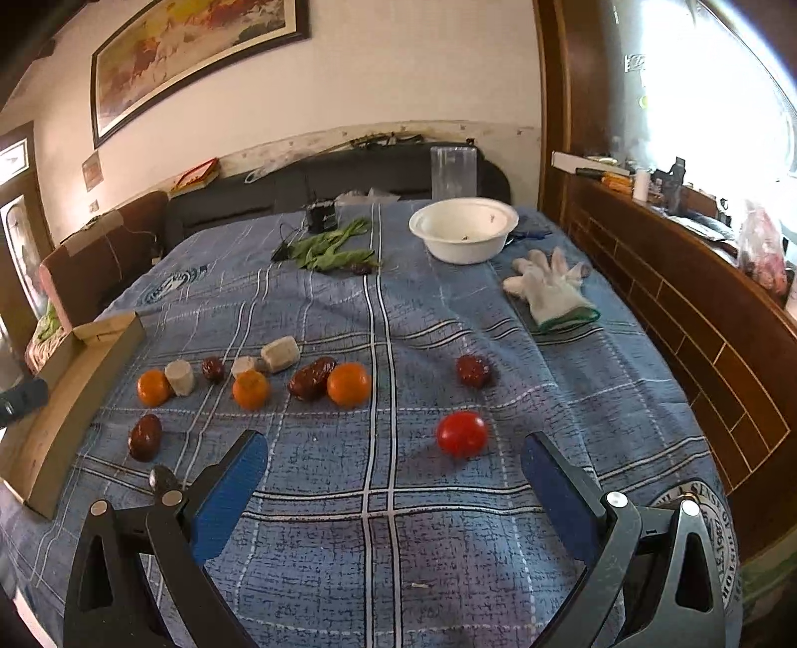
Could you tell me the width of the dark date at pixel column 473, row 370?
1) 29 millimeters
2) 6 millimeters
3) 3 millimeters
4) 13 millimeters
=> 1
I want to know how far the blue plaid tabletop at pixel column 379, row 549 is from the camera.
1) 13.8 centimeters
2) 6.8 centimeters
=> 1
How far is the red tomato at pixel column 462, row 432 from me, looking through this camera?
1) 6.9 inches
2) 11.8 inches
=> 1
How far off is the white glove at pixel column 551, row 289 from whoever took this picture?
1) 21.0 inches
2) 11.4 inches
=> 2
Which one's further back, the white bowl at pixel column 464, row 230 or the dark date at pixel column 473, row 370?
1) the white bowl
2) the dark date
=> 1
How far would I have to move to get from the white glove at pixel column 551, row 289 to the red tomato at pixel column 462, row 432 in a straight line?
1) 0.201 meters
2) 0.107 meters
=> 1
